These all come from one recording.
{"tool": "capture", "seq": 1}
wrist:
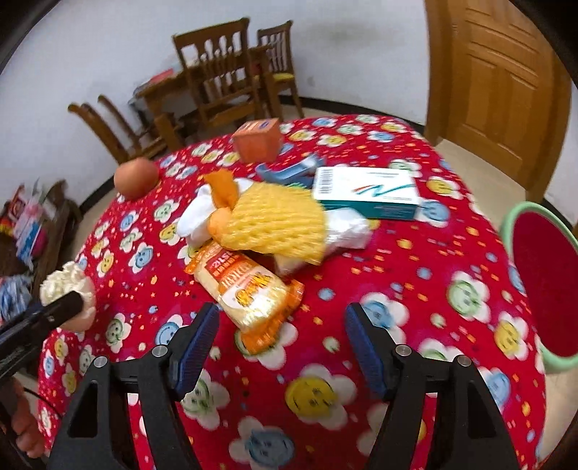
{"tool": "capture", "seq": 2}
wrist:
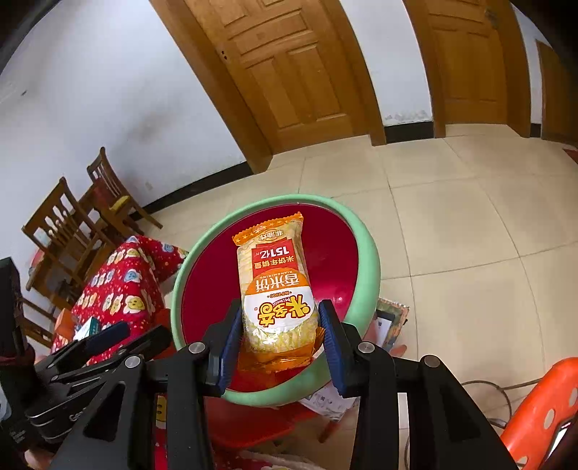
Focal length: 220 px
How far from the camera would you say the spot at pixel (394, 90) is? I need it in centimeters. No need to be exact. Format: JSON {"result_cm": 94}
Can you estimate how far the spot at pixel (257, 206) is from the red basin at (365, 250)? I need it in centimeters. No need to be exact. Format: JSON {"result_cm": 17}
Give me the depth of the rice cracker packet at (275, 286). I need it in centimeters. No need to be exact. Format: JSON {"result_cm": 11}
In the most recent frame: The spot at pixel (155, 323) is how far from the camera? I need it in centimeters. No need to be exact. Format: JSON {"result_cm": 26}
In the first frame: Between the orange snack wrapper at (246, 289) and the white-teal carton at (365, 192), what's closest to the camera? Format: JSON {"result": "orange snack wrapper"}
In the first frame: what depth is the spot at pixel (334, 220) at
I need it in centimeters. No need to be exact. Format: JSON {"result_cm": 15}
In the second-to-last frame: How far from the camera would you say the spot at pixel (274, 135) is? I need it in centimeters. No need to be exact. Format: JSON {"result_cm": 25}
